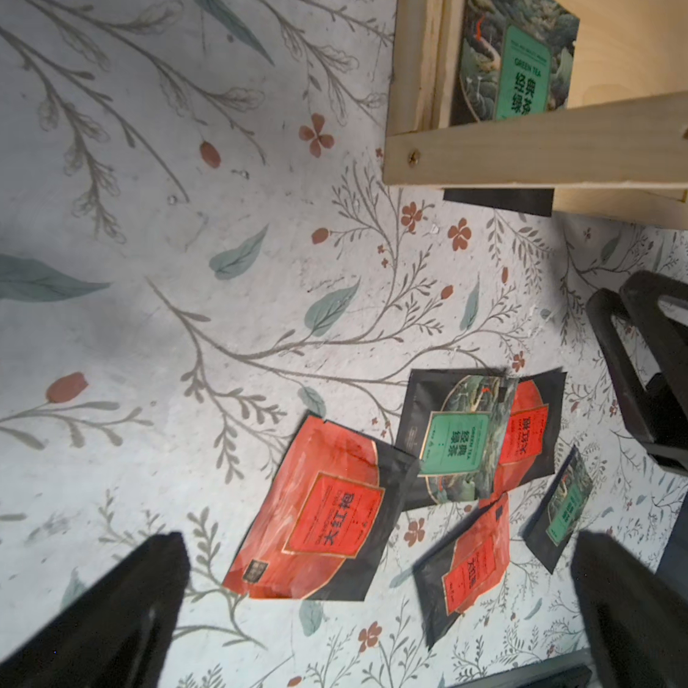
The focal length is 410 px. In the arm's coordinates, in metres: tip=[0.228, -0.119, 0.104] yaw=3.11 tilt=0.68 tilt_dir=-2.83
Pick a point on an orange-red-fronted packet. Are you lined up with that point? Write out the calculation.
Orange-red-fronted packet: pixel (311, 548)
Where the gripper would land, going straight down: (237, 405)
Offset right in the picture ≈ 0.030 m
Offset up in the picture ≈ -0.079 m
Picture right, in the arm's axes = (cos(yaw), sin(yaw)) = (cos(3.11), sin(3.11)) = (-1.000, 0.032)
Picture up, in the arm's axes = (-sin(yaw), cos(yaw)) = (-0.032, -1.000)
Move = offset right × picture right + offset up × picture up = 0.030 × (-1.000, 0.032) + (-0.079) × (-0.032, -1.000) = (-0.027, 0.080) m
Goal = tip + move = (0.228, -0.119) + (-0.027, 0.080) = (0.201, -0.039) m
Distance to move = √((-0.027)² + 0.080²) = 0.084 m
Lined up (within 0.02 m)? 0.084 ≥ 0.02, so no
